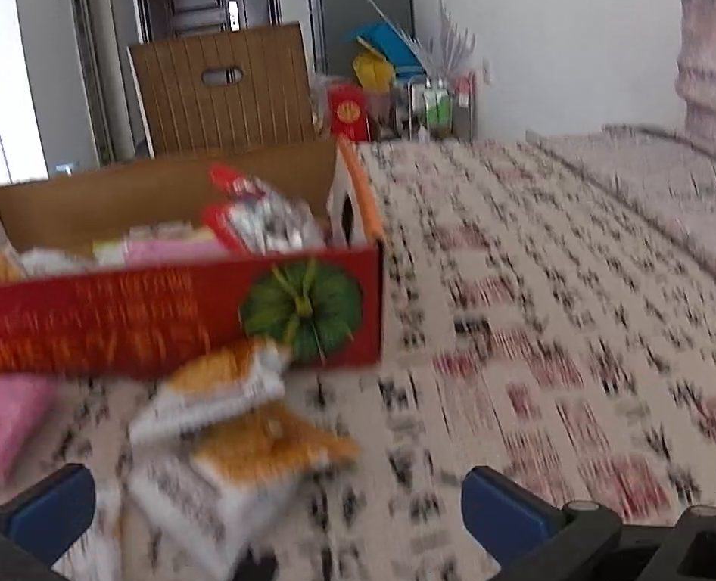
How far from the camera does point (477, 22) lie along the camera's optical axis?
185.1 centimetres

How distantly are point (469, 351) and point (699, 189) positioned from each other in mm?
423

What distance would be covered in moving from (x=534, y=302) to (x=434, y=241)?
4.36 inches

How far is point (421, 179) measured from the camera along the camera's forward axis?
576 mm

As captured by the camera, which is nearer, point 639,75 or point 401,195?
point 401,195

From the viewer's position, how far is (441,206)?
0.50 metres

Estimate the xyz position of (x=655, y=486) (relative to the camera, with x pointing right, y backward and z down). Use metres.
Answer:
(0.128, -0.204, 0.078)

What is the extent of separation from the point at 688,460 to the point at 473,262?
215mm

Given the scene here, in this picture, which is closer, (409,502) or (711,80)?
(409,502)

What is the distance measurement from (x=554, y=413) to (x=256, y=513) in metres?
0.14

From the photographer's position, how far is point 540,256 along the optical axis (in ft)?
1.31

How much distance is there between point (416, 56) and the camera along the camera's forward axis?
2298 millimetres

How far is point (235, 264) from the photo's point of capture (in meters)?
0.25

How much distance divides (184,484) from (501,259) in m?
0.28

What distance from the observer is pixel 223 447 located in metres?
0.21

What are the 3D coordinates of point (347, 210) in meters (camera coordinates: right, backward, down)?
(-0.006, -0.380, -0.054)

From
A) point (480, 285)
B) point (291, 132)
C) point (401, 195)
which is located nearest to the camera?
point (480, 285)

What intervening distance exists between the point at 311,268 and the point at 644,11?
3.258ft

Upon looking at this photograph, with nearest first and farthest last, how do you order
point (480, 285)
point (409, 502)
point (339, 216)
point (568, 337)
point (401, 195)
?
1. point (409, 502)
2. point (568, 337)
3. point (480, 285)
4. point (339, 216)
5. point (401, 195)

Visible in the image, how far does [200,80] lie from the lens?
1146 mm

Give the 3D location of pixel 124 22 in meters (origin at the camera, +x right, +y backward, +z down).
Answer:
(-1.720, -3.741, -2.125)

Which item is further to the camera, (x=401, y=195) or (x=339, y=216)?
(x=401, y=195)

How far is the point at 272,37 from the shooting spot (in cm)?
118.7
